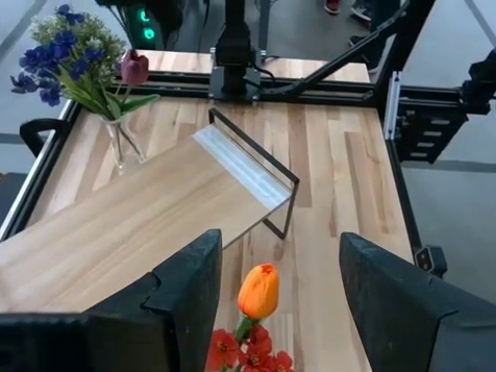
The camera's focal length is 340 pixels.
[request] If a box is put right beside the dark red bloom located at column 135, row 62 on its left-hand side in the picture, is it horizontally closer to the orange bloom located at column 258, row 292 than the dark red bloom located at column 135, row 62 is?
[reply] no
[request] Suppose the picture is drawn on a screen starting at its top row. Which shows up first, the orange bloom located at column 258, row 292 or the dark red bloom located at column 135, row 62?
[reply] the dark red bloom
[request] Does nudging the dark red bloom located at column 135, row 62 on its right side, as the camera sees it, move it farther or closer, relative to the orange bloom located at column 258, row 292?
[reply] farther
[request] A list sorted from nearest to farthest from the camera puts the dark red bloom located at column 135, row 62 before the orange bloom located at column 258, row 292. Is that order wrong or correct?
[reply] wrong
